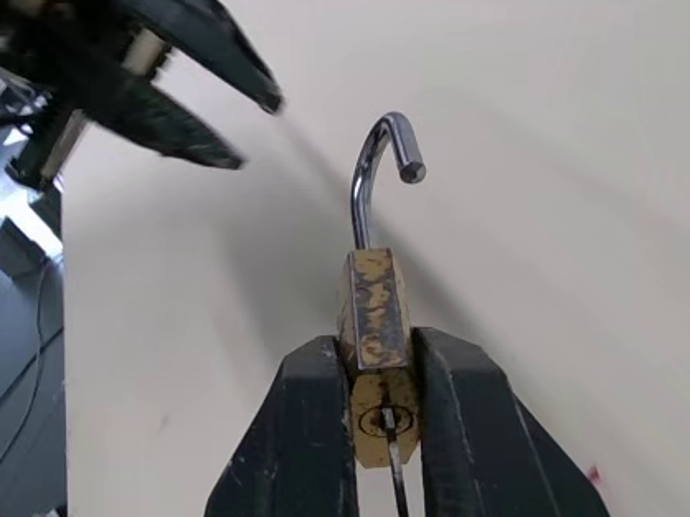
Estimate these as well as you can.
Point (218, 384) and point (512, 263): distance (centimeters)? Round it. 11 cm
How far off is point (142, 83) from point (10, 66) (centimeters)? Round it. 5 cm
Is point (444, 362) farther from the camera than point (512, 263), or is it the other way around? point (512, 263)
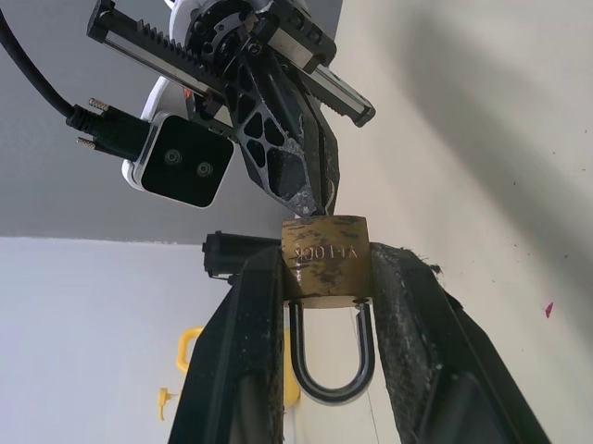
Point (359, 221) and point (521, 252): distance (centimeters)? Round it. 11 cm
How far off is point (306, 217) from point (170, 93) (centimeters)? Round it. 10 cm
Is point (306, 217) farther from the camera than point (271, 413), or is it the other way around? point (306, 217)
